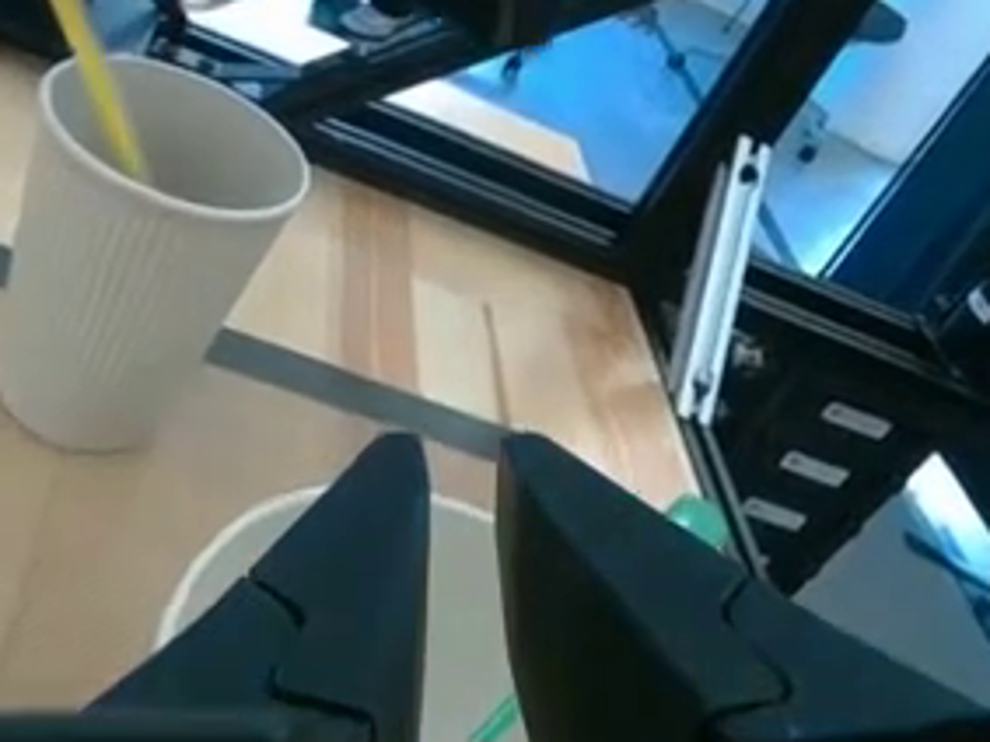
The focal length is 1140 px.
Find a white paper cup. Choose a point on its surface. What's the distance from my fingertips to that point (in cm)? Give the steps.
Where the fingertips would meet: at (469, 494), depth: about 11.0 cm
White paper cup: at (131, 285), depth: about 33.9 cm
Forward = object depth - fingertip depth = 33.9 - 11.0 = 22.9 cm
Right of the fingertips: about -8.0 cm
Down from the fingertips: about -2.2 cm
Total distance = sqrt(forward^2 + right^2 + down^2) = sqrt(22.9^2 + (-8.0)^2 + (-2.2)^2) = 24.4 cm
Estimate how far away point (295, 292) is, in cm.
51.5
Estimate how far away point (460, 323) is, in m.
0.556
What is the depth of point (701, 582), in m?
0.073
